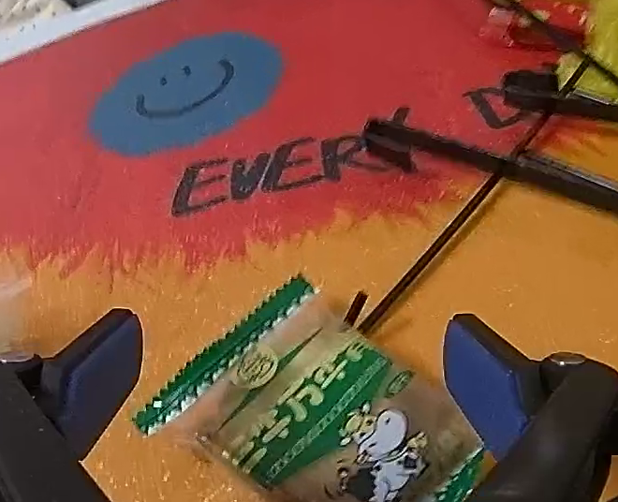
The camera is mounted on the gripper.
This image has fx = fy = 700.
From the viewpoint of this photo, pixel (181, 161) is 28.2 cm away.
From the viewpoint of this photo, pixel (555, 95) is 22.6 cm away.
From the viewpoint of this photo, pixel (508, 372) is 10.4 cm away.
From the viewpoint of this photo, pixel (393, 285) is 21.5 cm away.
